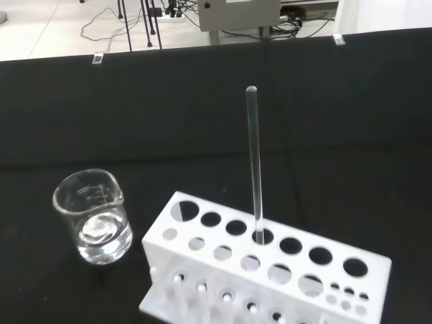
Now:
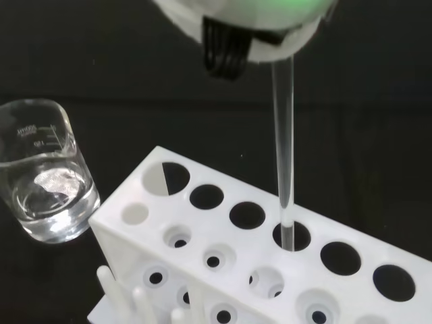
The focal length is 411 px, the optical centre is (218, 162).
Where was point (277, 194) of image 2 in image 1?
[253, 212]
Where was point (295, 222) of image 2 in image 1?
[264, 229]
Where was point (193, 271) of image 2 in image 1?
[208, 262]
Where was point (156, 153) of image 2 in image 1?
[176, 196]
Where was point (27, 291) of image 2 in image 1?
[94, 297]
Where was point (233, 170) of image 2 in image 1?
[222, 202]
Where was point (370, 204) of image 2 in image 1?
[315, 215]
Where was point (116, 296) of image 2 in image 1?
[158, 288]
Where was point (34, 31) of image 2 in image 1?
[56, 110]
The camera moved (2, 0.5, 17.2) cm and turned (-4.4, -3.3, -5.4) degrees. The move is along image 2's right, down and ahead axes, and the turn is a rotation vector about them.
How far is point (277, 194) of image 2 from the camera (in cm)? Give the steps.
Same point in image 1: (253, 212)
Lens distortion: small
With the camera's turn undone = (253, 212) rotated by (4.4, 3.3, 5.4) degrees = (273, 185)
Shift in y = 185 - 194 = -9 px, too small to triangulate
Estimated depth: about 36.5 cm
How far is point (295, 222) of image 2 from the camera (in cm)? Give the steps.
Same point in image 1: (264, 229)
Lens distortion: small
With the camera's turn undone = (264, 229) rotated by (4.4, 3.3, 5.4) degrees = (283, 202)
Shift in y = 202 - 222 = -20 px
Pixels from centre = 202 - 162 = 40 px
Depth = (focal length * move down - pixels from centre * move ahead) / shift = (411 * 0.5 - 40 * 17.2) / (-20) = (205.5 - 688) / (-20) = -482.5 / (-20) = 24.1 cm
